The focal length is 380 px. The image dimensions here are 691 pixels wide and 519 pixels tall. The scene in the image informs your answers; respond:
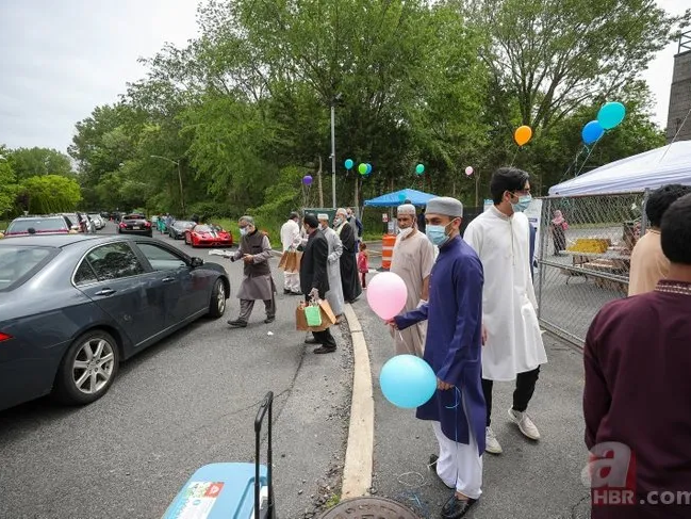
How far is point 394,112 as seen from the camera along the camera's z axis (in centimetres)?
1993

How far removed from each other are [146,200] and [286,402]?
5572 centimetres

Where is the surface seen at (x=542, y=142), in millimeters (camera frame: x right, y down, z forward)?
(15871, -9428, 30314)

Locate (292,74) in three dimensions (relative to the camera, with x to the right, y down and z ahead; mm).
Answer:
(-3080, -10745, 21826)

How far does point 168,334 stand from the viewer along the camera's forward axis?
4.98 m

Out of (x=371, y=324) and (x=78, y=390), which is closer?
(x=78, y=390)

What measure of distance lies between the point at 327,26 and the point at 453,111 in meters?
9.61

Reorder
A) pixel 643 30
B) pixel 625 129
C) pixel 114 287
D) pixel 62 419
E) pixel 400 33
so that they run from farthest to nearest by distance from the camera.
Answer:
1. pixel 625 129
2. pixel 643 30
3. pixel 400 33
4. pixel 114 287
5. pixel 62 419

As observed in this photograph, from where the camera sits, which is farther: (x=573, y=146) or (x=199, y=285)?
(x=573, y=146)

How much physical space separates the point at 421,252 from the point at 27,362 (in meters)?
3.35

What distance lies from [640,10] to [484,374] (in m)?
32.4

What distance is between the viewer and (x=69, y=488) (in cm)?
250

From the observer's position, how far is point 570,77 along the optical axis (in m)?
28.0

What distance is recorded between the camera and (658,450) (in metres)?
1.17

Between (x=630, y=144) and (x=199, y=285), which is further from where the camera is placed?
(x=630, y=144)

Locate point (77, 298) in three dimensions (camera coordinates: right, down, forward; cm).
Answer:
(-252, 37, 354)

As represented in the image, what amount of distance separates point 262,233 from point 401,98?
16339mm

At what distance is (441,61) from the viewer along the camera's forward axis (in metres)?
20.0

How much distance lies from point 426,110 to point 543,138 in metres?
15.2

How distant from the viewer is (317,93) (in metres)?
21.6

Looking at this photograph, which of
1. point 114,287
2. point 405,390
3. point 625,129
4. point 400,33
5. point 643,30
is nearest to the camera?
point 405,390

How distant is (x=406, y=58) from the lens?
741 inches

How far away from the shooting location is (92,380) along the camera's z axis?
365 cm
